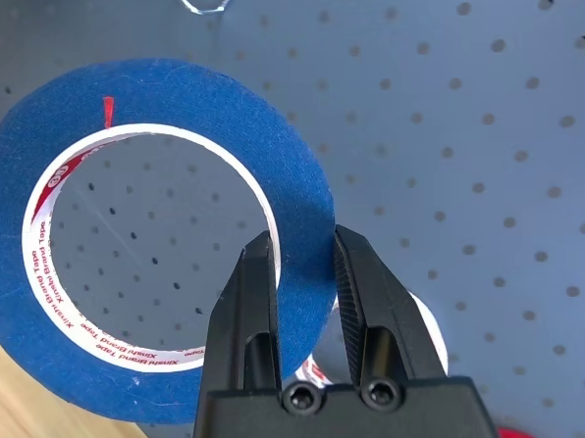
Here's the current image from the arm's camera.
(1) What's the camera depth reading for the point at (251, 363)?
Solution: ~83 mm.
(2) When you look at this photo, can you tell me which of the two, the point at (194, 124) or the point at (101, 53), is positioned farther away from the camera that took it?
Solution: The point at (101, 53).
(3) Depth reading at the point at (329, 237)?
Solution: ~125 mm.
(4) how far away is the point at (317, 327) from the camera in this shot
Solution: ~127 mm.
(5) Check whether the distance from the camera to the point at (36, 168) exceeds 73 mm.
Solution: Yes.
(6) Less than 80 mm between the lens and the point at (10, 196)?
Solution: No.
(7) What's the spatial distance between the point at (101, 53) and the point at (317, 327)?
Solution: ~283 mm.
(8) What is the Euclidean distance between the point at (194, 124) and the point at (329, 237)?
Solution: ~55 mm.
